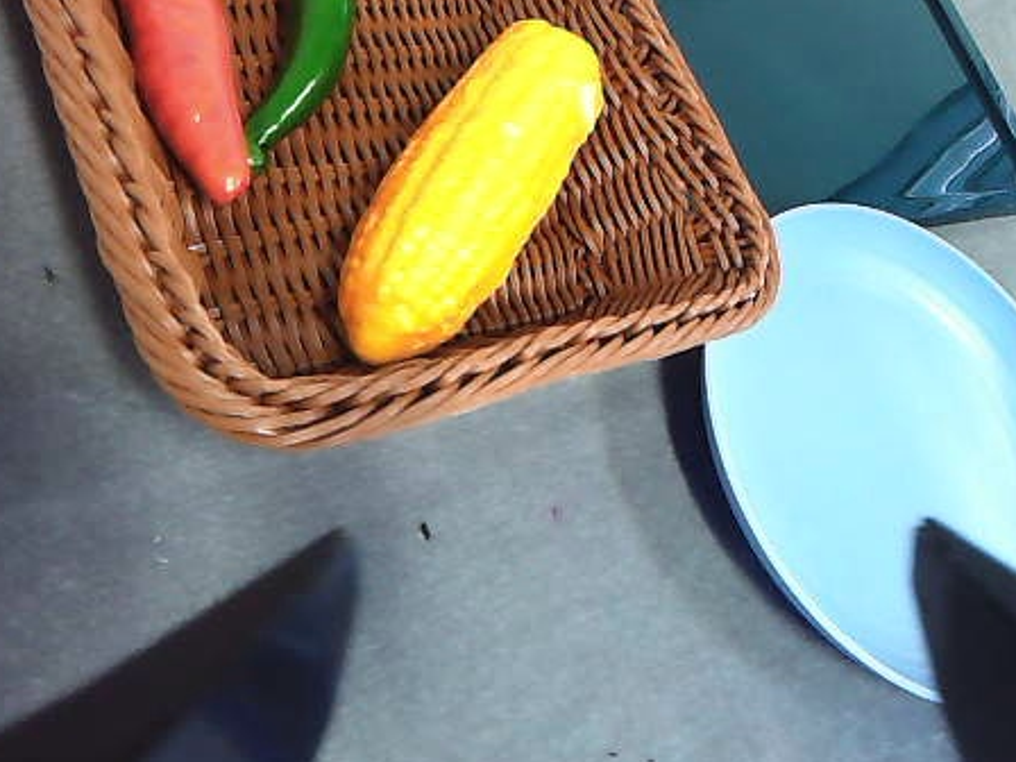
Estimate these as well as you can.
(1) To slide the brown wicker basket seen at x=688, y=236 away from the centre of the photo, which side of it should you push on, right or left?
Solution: left
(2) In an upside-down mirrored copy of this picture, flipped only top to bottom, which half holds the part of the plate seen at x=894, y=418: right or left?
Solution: right
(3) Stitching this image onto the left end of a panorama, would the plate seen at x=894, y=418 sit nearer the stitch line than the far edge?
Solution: yes
